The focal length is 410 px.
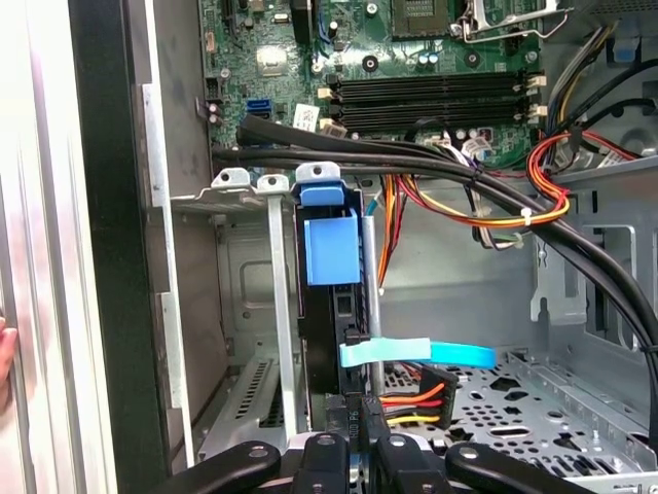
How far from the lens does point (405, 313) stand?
32.5 cm

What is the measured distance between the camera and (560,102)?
0.953 ft

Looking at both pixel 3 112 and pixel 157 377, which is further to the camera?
pixel 3 112

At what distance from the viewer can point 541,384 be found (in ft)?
0.86

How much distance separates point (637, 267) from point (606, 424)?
85 mm

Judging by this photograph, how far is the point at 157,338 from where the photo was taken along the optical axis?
14.9cm

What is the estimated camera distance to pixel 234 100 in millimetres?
294

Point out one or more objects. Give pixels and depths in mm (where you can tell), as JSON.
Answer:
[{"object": "metal cage", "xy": [261, 309], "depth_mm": 318}, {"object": "red-yellow power plug", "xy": [411, 396], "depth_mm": 173}, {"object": "light blue flat cable", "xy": [417, 353]}, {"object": "disk", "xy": [327, 330], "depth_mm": 168}]

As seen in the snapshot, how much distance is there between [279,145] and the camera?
0.777ft

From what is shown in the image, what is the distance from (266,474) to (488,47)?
312 mm

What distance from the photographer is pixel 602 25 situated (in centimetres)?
28.2

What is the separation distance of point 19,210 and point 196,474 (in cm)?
31.5

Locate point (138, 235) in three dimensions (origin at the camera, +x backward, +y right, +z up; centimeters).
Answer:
(-14.3, -6.7, 0.6)

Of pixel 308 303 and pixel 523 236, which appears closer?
pixel 308 303

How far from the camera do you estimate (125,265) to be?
5.64 inches

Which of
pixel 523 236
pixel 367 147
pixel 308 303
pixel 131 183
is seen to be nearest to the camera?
pixel 131 183

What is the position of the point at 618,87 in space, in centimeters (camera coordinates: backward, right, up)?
(-30.8, 22.2, 12.5)

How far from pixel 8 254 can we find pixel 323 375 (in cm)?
29.3
